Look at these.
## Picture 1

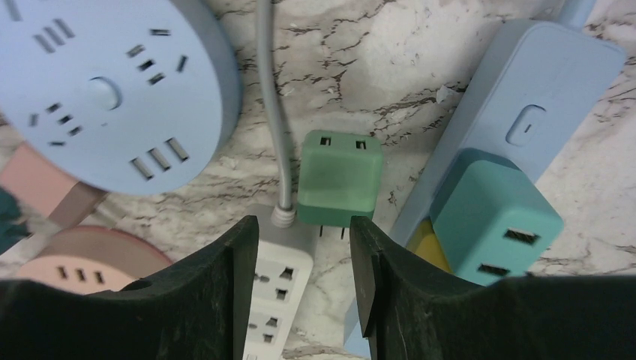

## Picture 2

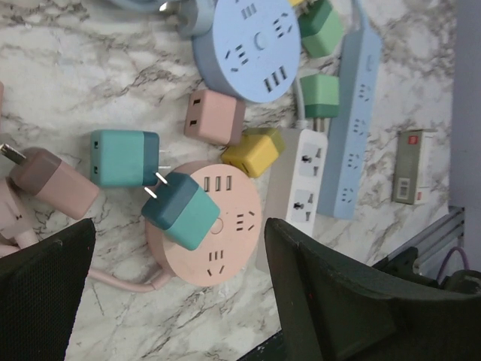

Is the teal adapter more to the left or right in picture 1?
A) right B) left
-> A
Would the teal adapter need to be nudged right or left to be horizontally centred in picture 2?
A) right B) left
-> A
